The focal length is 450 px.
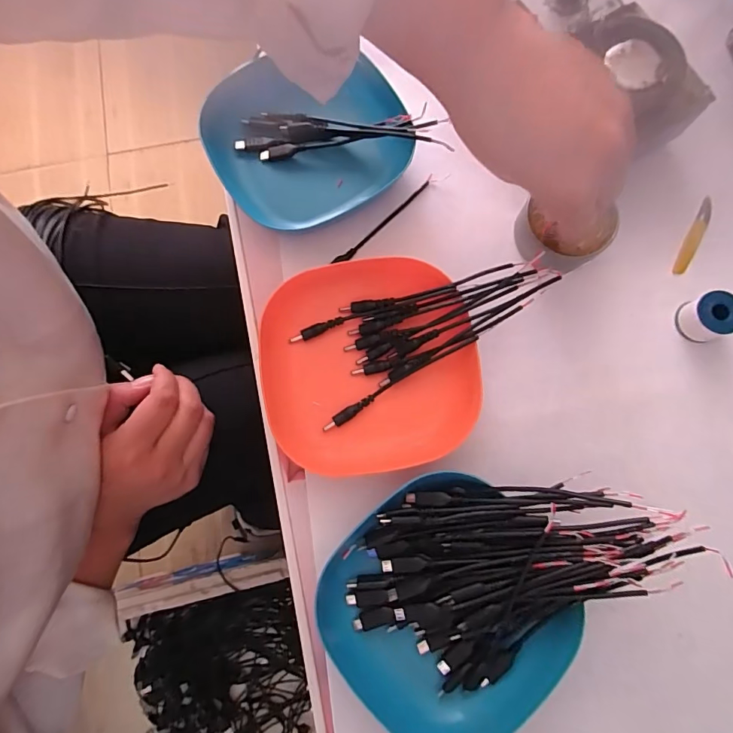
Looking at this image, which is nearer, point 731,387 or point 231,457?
point 731,387

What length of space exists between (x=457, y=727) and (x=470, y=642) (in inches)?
1.78

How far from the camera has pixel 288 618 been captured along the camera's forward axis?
0.679m

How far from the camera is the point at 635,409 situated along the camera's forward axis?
1.021ft

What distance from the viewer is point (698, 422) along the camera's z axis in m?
0.308

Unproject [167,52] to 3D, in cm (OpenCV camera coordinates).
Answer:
(-40.6, -64.0, 91.7)

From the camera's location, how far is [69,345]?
0.884 ft

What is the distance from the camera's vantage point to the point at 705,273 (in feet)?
1.089

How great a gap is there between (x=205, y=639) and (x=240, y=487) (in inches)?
9.49

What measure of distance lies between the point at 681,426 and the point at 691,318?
0.079 metres

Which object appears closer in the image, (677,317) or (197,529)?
(677,317)

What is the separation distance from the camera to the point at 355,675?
0.272 metres

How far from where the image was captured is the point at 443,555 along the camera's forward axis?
284 millimetres

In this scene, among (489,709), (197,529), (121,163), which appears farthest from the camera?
(121,163)

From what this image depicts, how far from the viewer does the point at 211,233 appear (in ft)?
1.373

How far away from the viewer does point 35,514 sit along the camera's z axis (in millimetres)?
243

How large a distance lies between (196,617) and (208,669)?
7.6 cm

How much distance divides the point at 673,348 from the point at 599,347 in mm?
52

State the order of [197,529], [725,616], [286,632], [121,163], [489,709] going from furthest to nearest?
[121,163] → [197,529] → [286,632] → [725,616] → [489,709]

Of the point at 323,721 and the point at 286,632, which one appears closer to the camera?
the point at 323,721

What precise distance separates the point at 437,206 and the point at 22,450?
307 millimetres

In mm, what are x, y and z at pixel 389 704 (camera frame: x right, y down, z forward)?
(14, 200, 266)

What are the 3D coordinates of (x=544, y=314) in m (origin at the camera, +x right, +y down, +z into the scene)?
(0.127, -0.037, 0.322)
